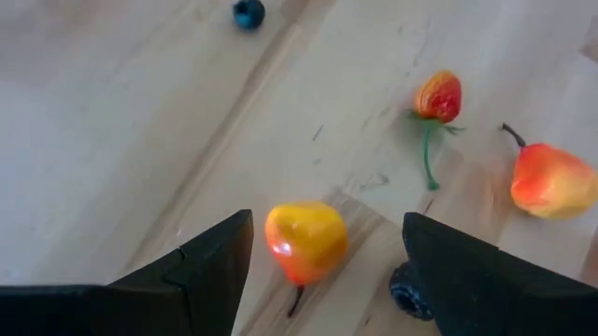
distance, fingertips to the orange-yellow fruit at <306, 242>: 1.2 centimeters
